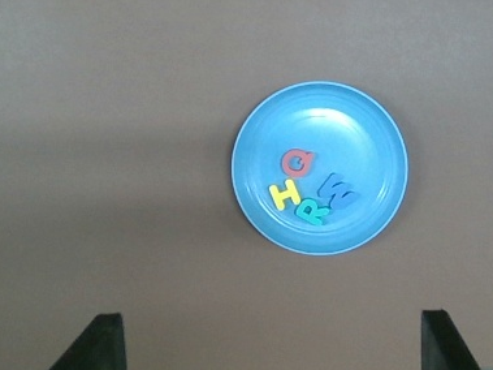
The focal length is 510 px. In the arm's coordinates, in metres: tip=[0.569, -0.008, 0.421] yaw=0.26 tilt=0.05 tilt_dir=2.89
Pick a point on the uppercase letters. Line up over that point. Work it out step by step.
Uppercase letters: at (337, 192)
Going straight down, the gripper lands at: (309, 152)
Error right in the image ~ 0.032 m
Error up in the image ~ -0.047 m
Image right, in the arm's axes = (cos(yaw), sin(yaw)) = (cos(0.26), sin(0.26)) = (0.966, 0.257)
Image up, in the arm's axes = (-sin(yaw), cos(yaw)) = (-0.257, 0.966)
Move = error right * image right + error up * image up = 0.032 * (0.966, 0.257) + (-0.047) * (-0.257, 0.966) = (0.043, -0.037) m
Goal = tip + move = (0.569, -0.008) + (0.043, -0.037) = (0.612, -0.045) m
Distance to move = sqrt(0.043**2 + (-0.037)**2) = 0.057 m
Lined up to begin with (within 0.02 m)? 0.057 >= 0.02, so no
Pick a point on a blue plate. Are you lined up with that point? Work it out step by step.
Blue plate: at (267, 127)
Going straight down, the gripper lands at: (309, 152)
Error right in the image ~ -0.047 m
Error up in the image ~ 0.030 m
Image right, in the arm's axes = (cos(yaw), sin(yaw)) = (cos(0.26), sin(0.26)) = (0.966, 0.257)
Image up, in the arm's axes = (-sin(yaw), cos(yaw)) = (-0.257, 0.966)
Move = error right * image right + error up * image up = -0.047 * (0.966, 0.257) + 0.030 * (-0.257, 0.966) = (-0.053, 0.017) m
Goal = tip + move = (0.569, -0.008) + (-0.053, 0.017) = (0.516, 0.009) m
Distance to move = sqrt((-0.053)**2 + 0.017**2) = 0.056 m
Lined up (within 0.02 m)? 0.056 >= 0.02, so no
